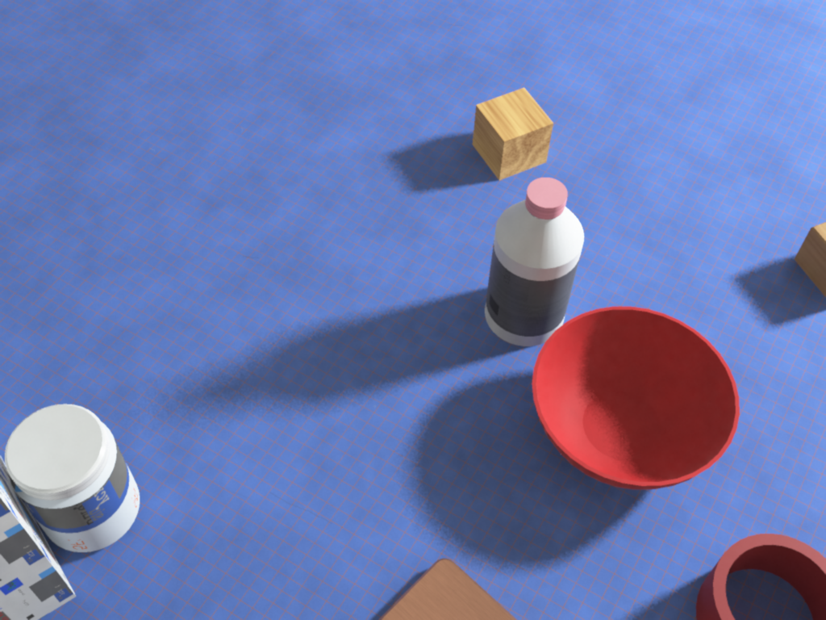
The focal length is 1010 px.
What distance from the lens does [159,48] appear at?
3.483ft

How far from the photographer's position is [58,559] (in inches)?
29.36

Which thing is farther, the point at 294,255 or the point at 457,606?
the point at 294,255

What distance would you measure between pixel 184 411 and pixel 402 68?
1.449ft

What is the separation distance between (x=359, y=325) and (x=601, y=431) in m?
0.22

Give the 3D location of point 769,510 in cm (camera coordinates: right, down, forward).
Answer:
(27.3, 15.4, 77.7)

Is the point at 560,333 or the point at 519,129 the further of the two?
the point at 519,129

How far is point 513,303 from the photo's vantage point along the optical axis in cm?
81.4

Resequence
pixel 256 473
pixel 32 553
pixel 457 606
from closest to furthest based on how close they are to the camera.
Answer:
pixel 32 553 < pixel 457 606 < pixel 256 473

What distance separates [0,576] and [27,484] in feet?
0.19

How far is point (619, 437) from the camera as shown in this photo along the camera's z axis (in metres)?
0.81

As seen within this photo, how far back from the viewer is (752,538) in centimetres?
71.4

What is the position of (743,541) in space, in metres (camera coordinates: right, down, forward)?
(0.232, 0.163, 0.712)

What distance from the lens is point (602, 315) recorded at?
0.81 meters

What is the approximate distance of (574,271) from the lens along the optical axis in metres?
0.80

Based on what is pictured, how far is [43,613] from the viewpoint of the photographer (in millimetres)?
718

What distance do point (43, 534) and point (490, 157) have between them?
0.51 metres
